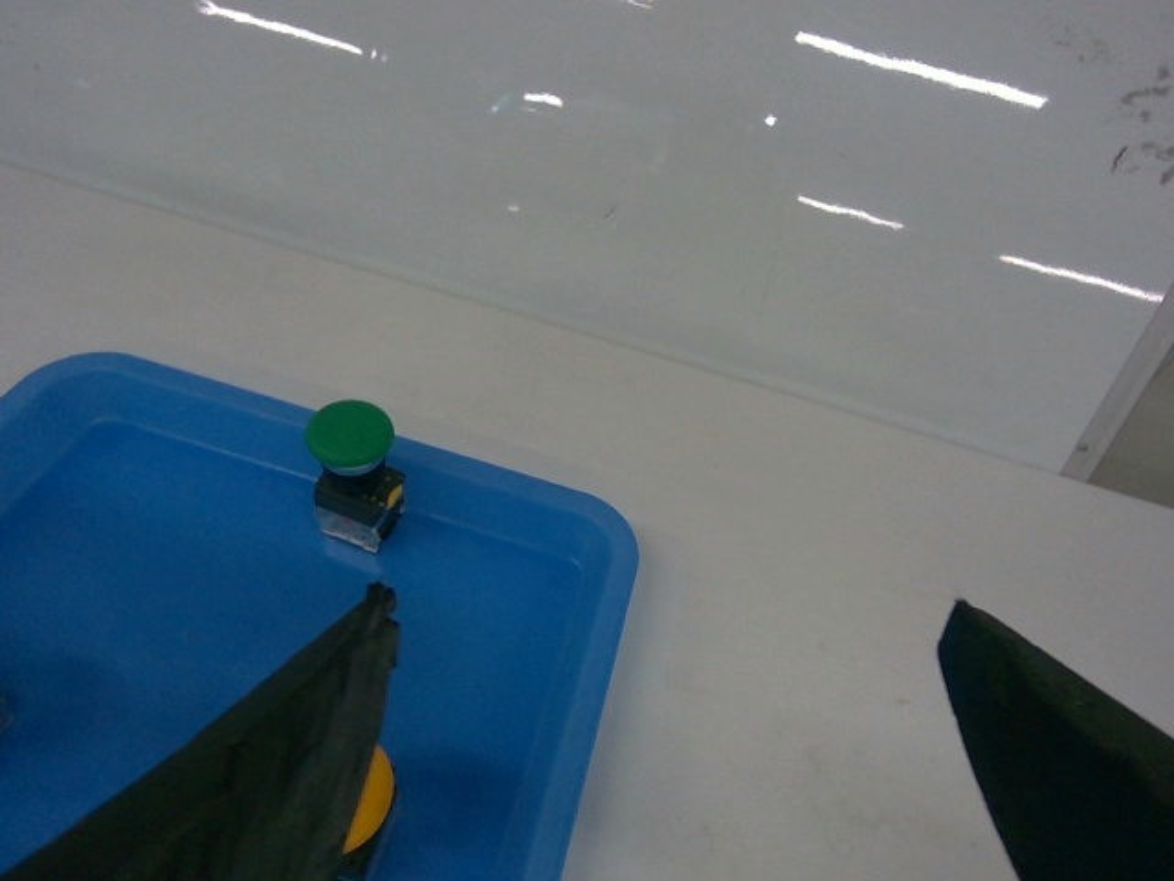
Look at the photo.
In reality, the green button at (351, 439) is 4 cm wide.
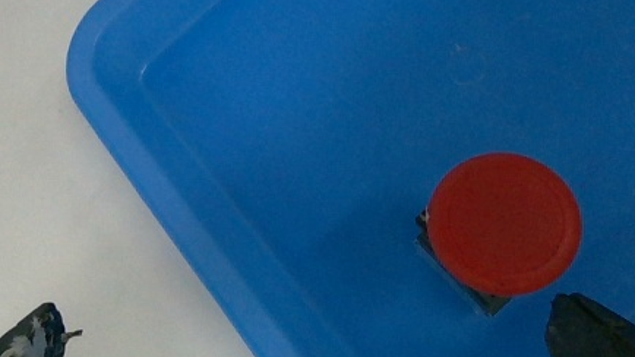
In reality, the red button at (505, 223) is 4 cm wide.
